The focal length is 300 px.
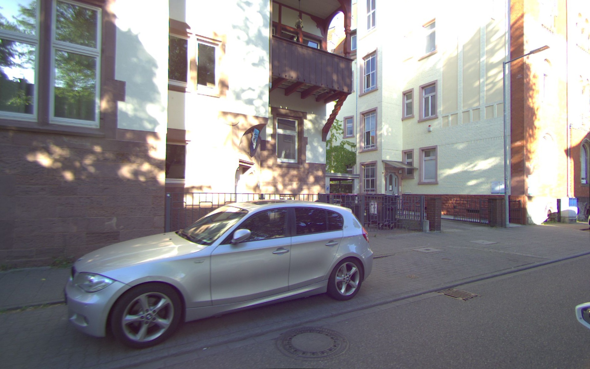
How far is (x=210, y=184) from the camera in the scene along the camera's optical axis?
347 inches

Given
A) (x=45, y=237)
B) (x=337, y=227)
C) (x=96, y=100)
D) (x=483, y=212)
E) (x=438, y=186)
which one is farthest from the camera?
(x=438, y=186)

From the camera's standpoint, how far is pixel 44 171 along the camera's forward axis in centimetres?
556

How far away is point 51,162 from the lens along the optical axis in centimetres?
562

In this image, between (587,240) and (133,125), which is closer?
(133,125)

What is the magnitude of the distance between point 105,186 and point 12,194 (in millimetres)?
1397

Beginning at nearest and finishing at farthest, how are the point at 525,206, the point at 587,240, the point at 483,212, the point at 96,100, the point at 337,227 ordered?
the point at 337,227 < the point at 96,100 < the point at 587,240 < the point at 525,206 < the point at 483,212

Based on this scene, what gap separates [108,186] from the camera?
606 cm

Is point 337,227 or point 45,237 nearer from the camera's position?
point 337,227

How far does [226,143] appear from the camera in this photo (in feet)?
28.8

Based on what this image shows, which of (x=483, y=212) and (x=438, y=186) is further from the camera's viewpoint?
(x=438, y=186)

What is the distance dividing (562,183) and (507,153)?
5.22 metres

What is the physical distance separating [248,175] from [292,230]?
5867mm

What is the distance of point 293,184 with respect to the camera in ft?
40.2

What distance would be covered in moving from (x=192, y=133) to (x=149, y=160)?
2313 millimetres

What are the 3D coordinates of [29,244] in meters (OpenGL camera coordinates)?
(-4.81, -1.00, -5.43)

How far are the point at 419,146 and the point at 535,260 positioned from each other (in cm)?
1389

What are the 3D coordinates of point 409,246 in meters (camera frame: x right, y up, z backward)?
(3.04, -1.54, -8.17)

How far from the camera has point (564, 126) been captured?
1754 centimetres

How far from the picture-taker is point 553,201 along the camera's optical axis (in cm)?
1667

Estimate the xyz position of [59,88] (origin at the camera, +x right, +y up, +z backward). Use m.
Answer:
(-4.83, 1.92, -6.15)

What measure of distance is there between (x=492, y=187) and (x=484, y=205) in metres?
2.88

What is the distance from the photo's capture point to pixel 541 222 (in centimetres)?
1414
